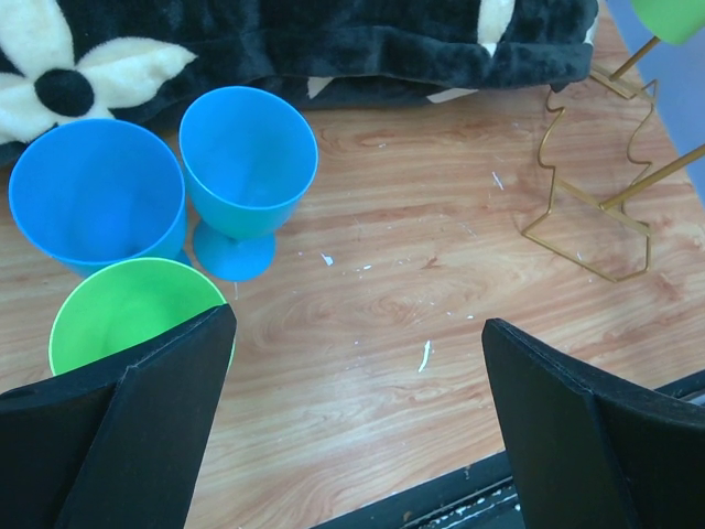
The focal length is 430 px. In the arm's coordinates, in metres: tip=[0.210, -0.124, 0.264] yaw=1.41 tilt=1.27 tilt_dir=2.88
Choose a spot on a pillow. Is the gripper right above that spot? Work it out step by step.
Pillow: pixel (79, 60)
Spot straight below the gripper: (269, 390)
Error right in the image ≈ -0.155 m
Error up in the image ≈ 0.175 m
Image right, in the arm's axes = (cos(yaw), sin(yaw)) = (cos(1.41), sin(1.41)) = (0.160, 0.987)
Image up, in the arm's axes = (-sin(yaw), cos(yaw)) = (-0.987, 0.160)
Move = error right × image right + error up × image up = -0.155 × (0.160, 0.987) + 0.175 × (-0.987, 0.160) = (-0.198, -0.125) m
Target = tip + move = (0.210, -0.124) + (-0.198, -0.125) = (0.012, -0.249) m
Distance to move = √((-0.198)² + (-0.125)²) = 0.234 m
Lined up (within 0.02 m)? 0.234 ≥ 0.02, so no
